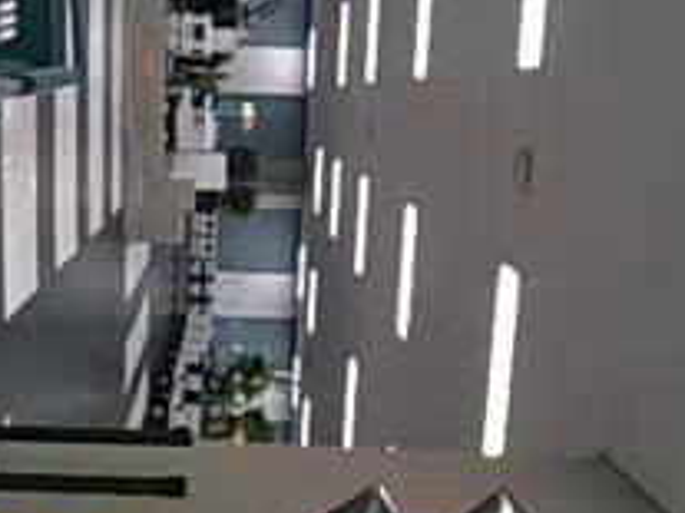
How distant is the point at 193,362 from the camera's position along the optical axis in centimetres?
1012.4

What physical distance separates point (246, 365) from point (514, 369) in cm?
633.1

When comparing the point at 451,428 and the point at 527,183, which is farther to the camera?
the point at 451,428

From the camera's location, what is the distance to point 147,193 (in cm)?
698.5

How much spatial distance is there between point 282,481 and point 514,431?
1.895 meters

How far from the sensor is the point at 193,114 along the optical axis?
29.586ft

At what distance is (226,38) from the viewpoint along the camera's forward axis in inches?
352.75

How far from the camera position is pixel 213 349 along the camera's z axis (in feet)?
35.396

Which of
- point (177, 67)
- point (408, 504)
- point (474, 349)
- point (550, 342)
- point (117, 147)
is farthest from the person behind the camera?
point (177, 67)

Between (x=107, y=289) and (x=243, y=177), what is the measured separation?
17.011 feet

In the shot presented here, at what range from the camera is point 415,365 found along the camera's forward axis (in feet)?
21.238

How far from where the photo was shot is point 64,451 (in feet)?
9.702

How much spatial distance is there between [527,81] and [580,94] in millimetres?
682

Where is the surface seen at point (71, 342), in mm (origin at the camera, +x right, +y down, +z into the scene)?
(-1744, 563, 4452)

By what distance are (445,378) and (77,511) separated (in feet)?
11.783

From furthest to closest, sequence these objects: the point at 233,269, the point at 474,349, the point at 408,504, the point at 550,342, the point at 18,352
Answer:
the point at 233,269, the point at 474,349, the point at 550,342, the point at 18,352, the point at 408,504

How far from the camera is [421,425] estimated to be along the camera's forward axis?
20.567 ft

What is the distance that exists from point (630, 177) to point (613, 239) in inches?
11.62

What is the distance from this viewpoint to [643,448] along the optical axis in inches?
125.28

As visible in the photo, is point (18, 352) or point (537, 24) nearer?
point (18, 352)

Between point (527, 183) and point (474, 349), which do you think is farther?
point (474, 349)

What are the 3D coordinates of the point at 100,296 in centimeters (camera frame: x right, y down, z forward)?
(-189.3, 31.9, 544.9)

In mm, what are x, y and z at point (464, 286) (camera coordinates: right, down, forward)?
(829, 199, 5321)
